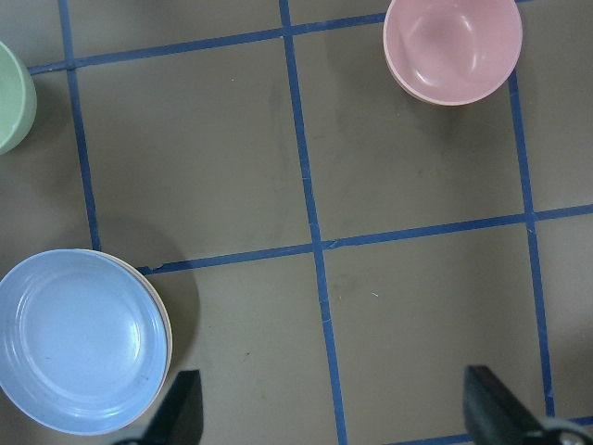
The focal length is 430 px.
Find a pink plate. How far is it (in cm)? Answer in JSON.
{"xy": [451, 50], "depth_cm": 46.4}
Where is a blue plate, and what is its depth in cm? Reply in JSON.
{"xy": [83, 333], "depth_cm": 48.0}
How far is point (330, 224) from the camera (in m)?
0.48
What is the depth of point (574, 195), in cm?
47.5
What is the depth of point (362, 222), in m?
0.48
